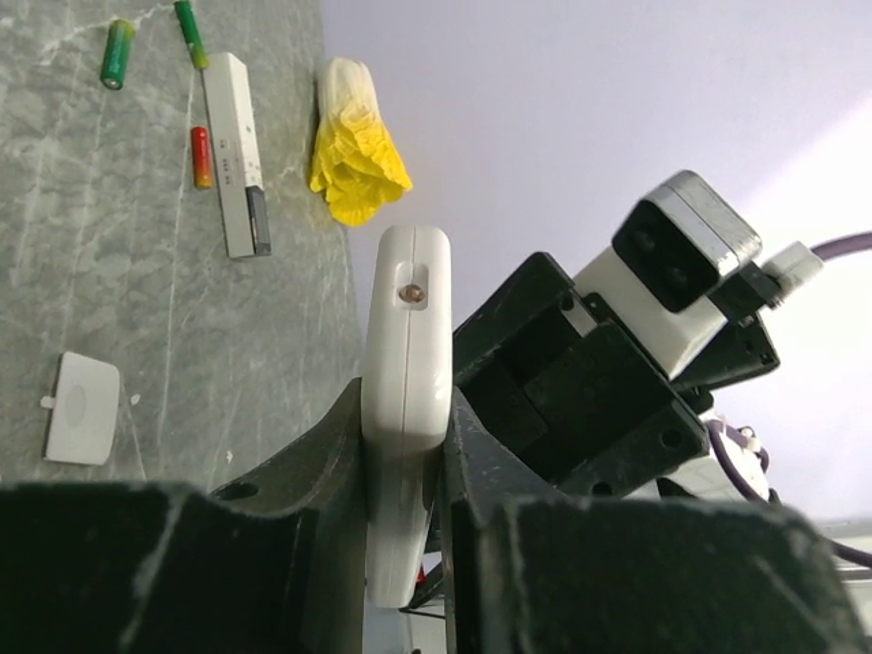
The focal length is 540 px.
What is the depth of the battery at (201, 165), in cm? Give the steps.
True span: about 4.4 cm
Edge pixels: (199, 126), (203, 188)
Span in pixels = sqrt((203 - 199)^2 + (188 - 126)^2) = 62 px
Depth = focal length * true span / span in pixels = 540 * 4.4 / 62 = 38.3 cm
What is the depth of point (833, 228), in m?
0.775
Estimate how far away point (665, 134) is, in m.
0.775
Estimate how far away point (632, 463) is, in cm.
20.2
